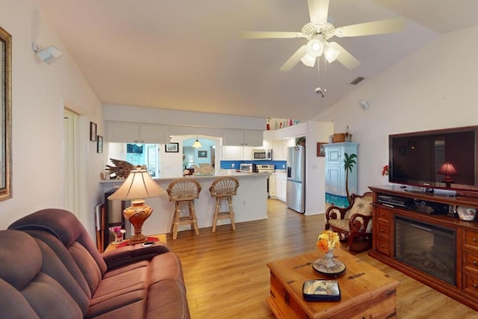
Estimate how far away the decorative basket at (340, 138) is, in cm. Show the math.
Edge pixels: (332, 138), (351, 137)
Actual size ~ 37.2 cm
Size in pixels = sqrt((351 - 332)**2 + (138 - 137)**2) = 19 px
Focal length ~ 230 px
Distance from the camera = focal length * actual size / size in pixels = 230 * 37.2 / 19 = 450.3 cm
